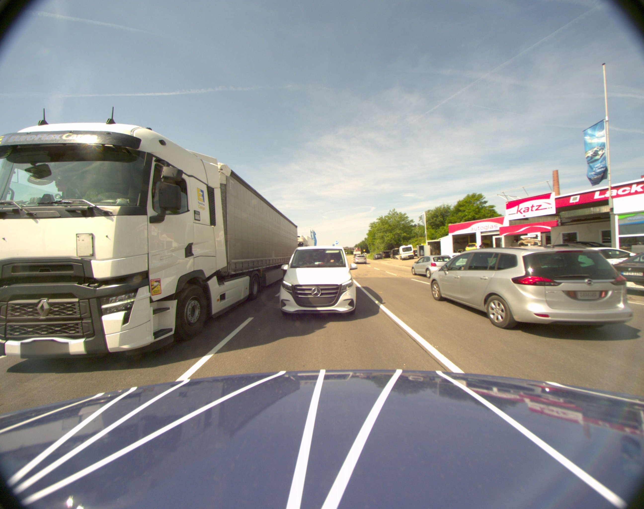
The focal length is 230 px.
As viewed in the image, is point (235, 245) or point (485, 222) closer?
point (235, 245)

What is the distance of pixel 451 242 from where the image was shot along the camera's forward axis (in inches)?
1350

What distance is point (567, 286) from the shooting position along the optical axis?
10.7 feet

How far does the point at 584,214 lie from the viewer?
20.1 metres

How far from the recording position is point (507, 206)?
1852cm

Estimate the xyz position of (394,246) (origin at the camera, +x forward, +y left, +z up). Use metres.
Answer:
(60.78, -19.03, 2.93)

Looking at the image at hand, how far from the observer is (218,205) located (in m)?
5.48

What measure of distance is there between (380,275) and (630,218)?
14.5 meters

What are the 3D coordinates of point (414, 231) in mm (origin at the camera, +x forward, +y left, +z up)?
(67385, -27085, 7722)

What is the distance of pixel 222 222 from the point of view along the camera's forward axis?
582cm

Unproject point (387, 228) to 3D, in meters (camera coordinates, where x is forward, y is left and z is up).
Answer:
(57.31, -16.27, 7.31)

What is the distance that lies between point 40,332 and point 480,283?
296 inches

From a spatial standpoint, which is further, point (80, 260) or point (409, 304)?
point (409, 304)

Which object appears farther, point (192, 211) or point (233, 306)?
point (233, 306)

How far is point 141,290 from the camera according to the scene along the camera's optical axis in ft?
10.8

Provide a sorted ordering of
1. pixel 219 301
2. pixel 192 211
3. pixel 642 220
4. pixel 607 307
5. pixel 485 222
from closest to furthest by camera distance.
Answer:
pixel 607 307 < pixel 192 211 < pixel 219 301 < pixel 642 220 < pixel 485 222

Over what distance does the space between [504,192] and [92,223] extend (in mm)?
23717

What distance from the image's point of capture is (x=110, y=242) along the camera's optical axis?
3001mm

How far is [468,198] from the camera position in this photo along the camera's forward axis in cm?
4069

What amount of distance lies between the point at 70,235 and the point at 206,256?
7.13ft

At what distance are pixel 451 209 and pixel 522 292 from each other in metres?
49.3

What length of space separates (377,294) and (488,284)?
15.5ft

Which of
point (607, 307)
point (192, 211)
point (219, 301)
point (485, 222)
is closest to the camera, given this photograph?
point (607, 307)
